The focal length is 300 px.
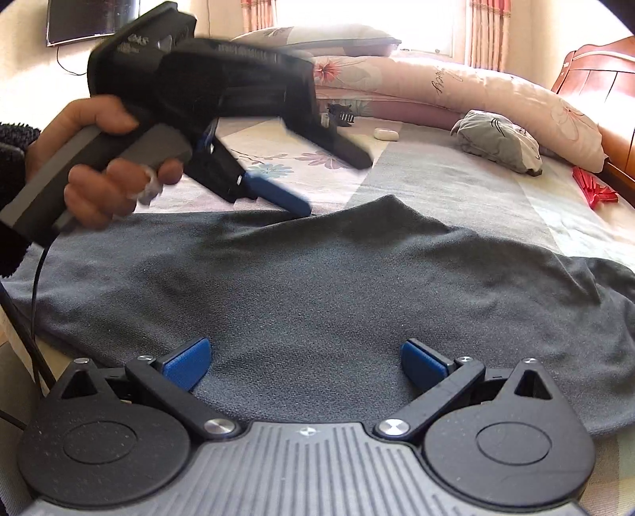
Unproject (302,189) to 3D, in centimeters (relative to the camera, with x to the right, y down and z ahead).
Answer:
(-0.6, -9.6, 33.3)

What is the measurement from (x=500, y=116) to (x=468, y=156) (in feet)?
0.518

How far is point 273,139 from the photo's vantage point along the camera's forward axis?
21.35 inches

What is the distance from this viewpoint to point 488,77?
60.4cm

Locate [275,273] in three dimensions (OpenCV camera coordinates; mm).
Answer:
(-21, 0, 194)

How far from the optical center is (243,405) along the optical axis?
0.398 feet

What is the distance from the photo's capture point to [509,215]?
283 mm

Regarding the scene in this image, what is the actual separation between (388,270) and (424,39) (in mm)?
2655

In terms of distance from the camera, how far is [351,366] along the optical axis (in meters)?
0.140

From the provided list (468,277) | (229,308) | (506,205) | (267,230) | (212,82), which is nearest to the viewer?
(212,82)

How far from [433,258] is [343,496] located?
195 mm

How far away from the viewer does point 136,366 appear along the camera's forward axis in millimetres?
78

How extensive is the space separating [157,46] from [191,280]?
15.7 centimetres

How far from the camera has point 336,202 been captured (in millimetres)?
300

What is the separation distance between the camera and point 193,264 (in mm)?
198

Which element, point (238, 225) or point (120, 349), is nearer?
point (120, 349)

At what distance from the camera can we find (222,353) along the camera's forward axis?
5.69 inches

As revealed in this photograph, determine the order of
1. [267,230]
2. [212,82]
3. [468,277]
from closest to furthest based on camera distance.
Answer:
1. [212,82]
2. [468,277]
3. [267,230]

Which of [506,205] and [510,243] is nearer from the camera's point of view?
[510,243]

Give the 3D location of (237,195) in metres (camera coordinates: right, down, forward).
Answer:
(-0.056, -0.062, 0.226)

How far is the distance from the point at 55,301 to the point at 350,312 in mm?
223

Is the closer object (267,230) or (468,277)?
(468,277)

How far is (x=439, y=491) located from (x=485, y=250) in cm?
21.3
